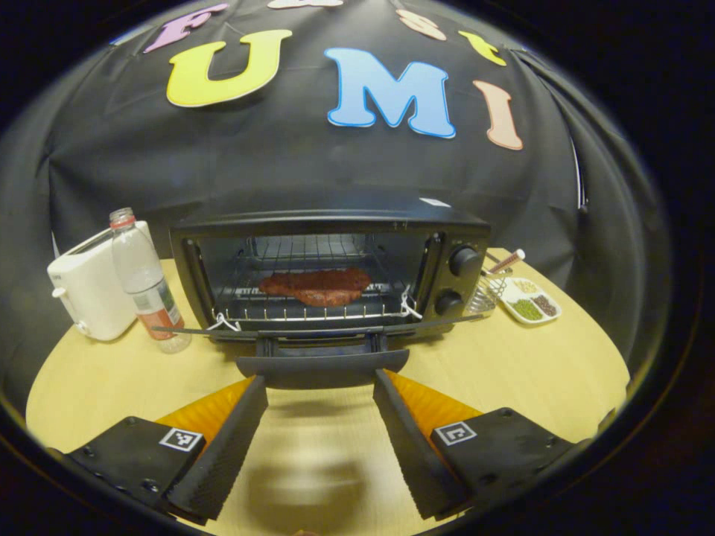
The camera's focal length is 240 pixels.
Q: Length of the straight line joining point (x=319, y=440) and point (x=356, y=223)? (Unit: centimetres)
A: 25.4
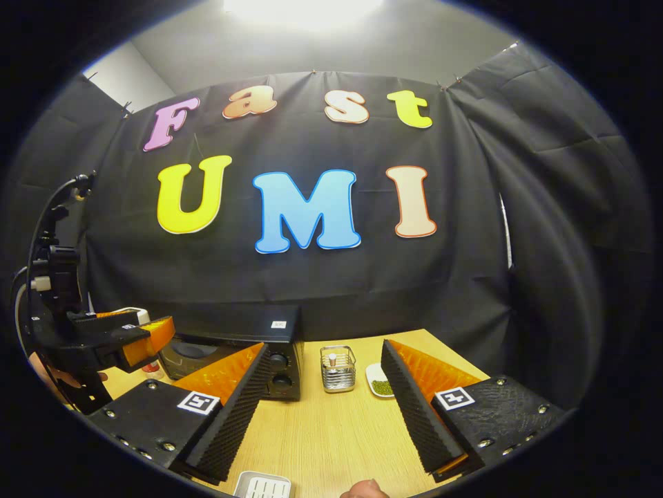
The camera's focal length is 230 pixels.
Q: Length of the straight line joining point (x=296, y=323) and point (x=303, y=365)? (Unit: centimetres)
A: 15.5
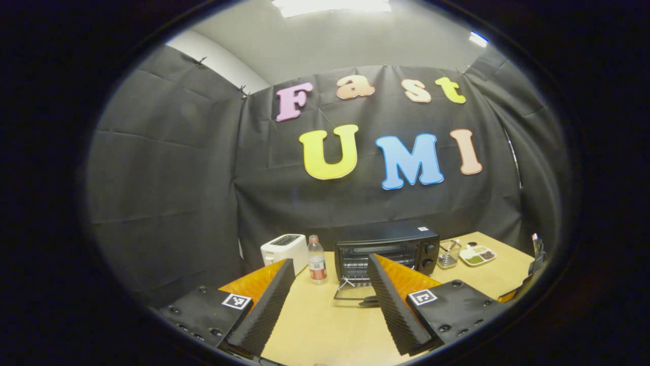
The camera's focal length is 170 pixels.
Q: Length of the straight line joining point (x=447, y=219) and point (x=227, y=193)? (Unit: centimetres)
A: 136.3
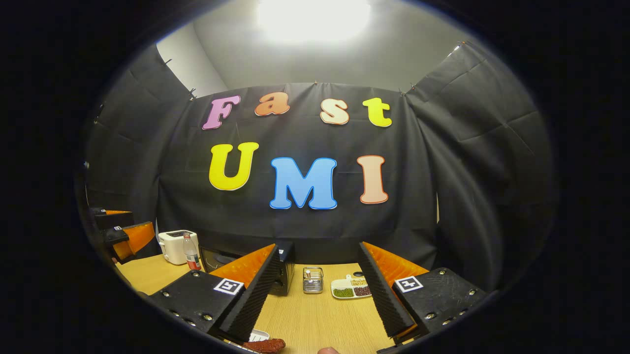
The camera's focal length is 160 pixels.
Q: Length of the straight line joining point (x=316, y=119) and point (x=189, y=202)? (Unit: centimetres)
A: 97.5
